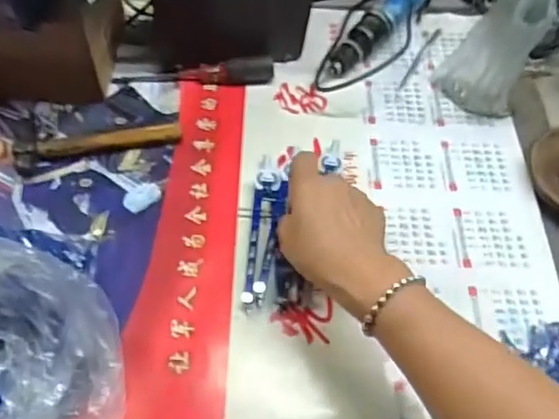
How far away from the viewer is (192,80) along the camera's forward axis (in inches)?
23.98

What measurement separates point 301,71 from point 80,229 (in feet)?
0.95

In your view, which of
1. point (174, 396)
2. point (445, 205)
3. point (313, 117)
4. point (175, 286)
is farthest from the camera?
point (313, 117)

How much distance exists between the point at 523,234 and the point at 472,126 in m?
0.14

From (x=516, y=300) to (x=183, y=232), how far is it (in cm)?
29.1

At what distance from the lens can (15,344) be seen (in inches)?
15.90

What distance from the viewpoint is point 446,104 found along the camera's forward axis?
60.6cm

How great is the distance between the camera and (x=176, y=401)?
1.372ft

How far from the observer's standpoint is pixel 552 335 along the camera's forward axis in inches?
17.49

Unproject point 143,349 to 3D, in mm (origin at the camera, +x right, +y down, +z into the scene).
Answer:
(-106, 109, 438)

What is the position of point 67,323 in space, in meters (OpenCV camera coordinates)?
(-0.155, 0.083, 0.410)

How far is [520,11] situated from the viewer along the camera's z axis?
0.49 metres

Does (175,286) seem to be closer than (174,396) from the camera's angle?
No

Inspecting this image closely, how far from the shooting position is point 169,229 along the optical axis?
1.651 ft

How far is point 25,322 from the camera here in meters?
0.41

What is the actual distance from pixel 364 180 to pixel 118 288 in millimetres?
246

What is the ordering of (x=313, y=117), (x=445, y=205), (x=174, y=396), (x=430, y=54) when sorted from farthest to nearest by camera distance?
(x=430, y=54)
(x=313, y=117)
(x=445, y=205)
(x=174, y=396)

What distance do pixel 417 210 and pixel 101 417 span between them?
32.3 centimetres

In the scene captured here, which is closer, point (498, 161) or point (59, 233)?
point (59, 233)

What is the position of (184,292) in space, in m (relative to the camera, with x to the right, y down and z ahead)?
(-0.079, 0.069, 0.469)

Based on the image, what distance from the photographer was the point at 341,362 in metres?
0.44

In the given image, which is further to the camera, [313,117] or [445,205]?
[313,117]

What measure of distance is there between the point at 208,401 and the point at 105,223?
0.18 meters
